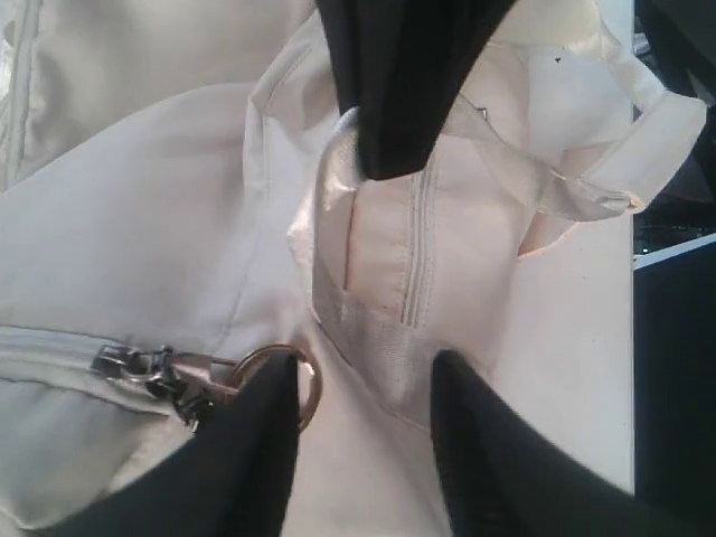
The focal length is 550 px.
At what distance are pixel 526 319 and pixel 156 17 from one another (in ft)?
0.939

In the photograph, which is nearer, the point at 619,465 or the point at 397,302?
the point at 397,302

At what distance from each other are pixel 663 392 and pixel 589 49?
0.210 m

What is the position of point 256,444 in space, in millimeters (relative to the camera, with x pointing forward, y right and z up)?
(92, -17, -34)

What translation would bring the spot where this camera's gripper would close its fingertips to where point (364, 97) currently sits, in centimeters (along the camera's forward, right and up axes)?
(2.6, 0.0, 7.1)

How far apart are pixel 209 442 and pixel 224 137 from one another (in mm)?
239

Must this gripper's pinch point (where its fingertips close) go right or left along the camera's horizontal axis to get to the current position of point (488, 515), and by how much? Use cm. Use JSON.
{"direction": "right", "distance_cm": 1.9}

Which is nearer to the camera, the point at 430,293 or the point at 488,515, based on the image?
the point at 488,515

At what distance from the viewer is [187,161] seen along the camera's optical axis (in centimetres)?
27.8

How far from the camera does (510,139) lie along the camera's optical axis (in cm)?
32.0

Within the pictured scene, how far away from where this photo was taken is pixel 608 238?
33.9 centimetres

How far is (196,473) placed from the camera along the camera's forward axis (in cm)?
7.3

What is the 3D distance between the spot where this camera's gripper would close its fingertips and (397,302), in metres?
0.124

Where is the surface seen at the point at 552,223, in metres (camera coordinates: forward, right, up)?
(0.311, 0.110, 0.012)

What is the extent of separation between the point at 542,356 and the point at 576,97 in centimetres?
17.1

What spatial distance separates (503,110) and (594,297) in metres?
0.123

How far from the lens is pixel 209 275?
0.239m

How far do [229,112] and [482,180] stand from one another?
144 mm

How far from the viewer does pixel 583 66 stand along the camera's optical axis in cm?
37.2

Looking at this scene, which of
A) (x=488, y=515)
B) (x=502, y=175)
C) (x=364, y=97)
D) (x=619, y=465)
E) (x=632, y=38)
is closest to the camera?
(x=488, y=515)

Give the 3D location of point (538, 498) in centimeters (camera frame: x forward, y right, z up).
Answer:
(6.7, 2.2, -3.1)

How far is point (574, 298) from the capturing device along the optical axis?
1.077 ft

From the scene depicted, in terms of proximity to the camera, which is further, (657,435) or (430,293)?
(657,435)

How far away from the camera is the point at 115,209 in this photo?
0.806 ft

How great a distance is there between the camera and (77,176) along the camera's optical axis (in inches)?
10.12

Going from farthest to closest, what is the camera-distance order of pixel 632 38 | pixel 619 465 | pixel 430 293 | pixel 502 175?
pixel 632 38 > pixel 619 465 > pixel 430 293 > pixel 502 175

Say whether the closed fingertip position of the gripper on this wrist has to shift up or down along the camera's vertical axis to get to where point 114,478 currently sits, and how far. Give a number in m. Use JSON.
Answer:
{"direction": "down", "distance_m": 0.053}
